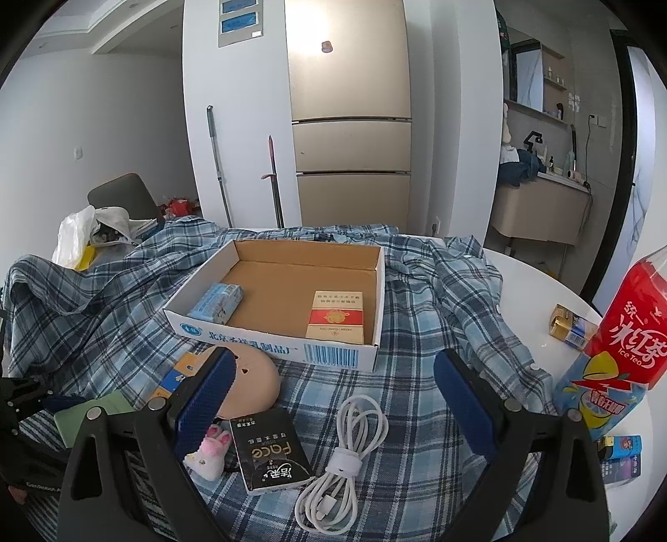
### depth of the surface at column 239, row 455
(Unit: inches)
5.6in.

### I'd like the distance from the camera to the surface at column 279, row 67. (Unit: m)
1.166m.

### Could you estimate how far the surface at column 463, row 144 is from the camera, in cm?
99.3cm.

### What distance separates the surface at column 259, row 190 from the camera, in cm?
167.0cm.

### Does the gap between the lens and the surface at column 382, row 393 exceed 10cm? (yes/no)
Yes.

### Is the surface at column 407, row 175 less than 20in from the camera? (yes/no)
No.

